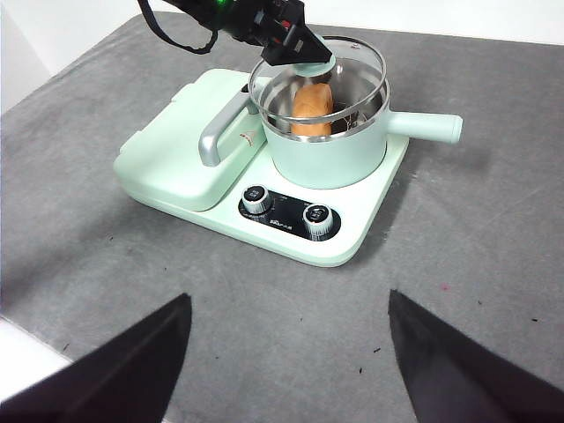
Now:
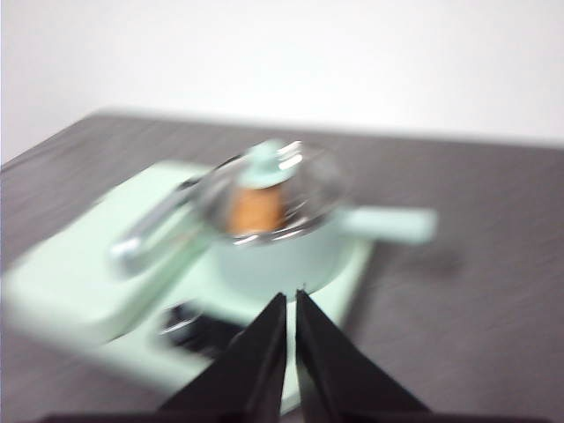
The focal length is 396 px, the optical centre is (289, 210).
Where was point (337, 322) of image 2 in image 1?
[377, 206]
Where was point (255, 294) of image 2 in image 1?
[311, 181]
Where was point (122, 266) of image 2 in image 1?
[206, 156]
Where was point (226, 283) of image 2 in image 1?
[287, 171]
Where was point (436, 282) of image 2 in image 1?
[464, 176]
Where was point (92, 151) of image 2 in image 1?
[150, 49]
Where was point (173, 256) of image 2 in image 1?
[243, 149]
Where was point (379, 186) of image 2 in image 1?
[422, 87]
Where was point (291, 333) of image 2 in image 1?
[339, 212]
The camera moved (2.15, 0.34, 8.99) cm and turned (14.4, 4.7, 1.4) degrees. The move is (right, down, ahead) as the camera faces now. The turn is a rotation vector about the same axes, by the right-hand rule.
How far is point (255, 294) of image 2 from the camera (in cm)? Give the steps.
Same point in image 1: (311, 181)
Lens distortion: small
Corrected for the turn = (311, 181) rotated by (-14.4, -4.7, -1.4) degrees = (279, 281)
Disparity in x = 279 - 255 = 24 px
Pixels from centre = 279 - 289 = -10 px
Depth = (focal length * move right - pixels from centre * move ahead) / disparity = (396 * 2.15 - (-10) * 8.99) / 24 = (851.4 - (-89.9)) / 24 = 941.3 / 24 = 39.2 cm
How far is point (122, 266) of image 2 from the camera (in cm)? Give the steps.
Same point in image 1: (206, 156)
Lens distortion: small
Corrected for the turn = (206, 156) rotated by (-14.4, -4.7, -1.4) degrees = (171, 259)
Disparity in x = 171 - 122 = 49 px
Pixels from centre = 171 - 289 = -118 px
Depth = (focal length * move right - pixels from centre * move ahead) / disparity = (396 * 2.15 - (-118) * 8.99) / 49 = (851.4 - (-1060.82)) / 49 = 1912.22 / 49 = 39.0 cm
